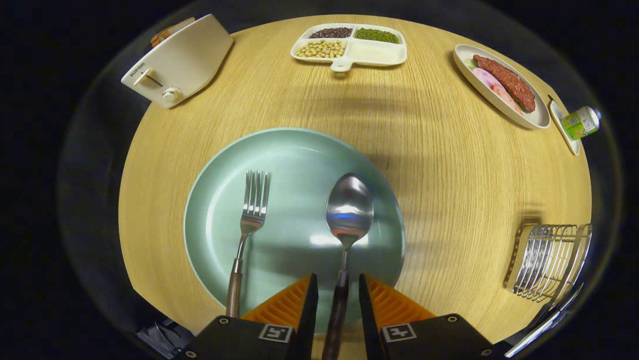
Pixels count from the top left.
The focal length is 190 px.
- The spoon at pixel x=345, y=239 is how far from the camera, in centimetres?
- 14.9 cm
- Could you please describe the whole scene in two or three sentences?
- A wooden table is seen through a wide-angle lens, with a pale green plate holding a fork and a spoon near the gripper's jaws. Around it are a white toaster, a divided white dish with beans in some of its sections, a plate of what looks like meat, a small container with a green label and a metal wire rack. The area beyond the table is mostly dark.
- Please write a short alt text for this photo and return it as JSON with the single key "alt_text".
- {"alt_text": "Gripper jaws over a wooden table set with cutlery on a plate, with a toaster and food dishes behind"}
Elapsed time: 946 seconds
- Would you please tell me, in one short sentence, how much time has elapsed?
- The elapsed time is 946 seconds.
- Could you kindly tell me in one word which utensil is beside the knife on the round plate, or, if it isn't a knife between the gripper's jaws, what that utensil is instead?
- Spoon
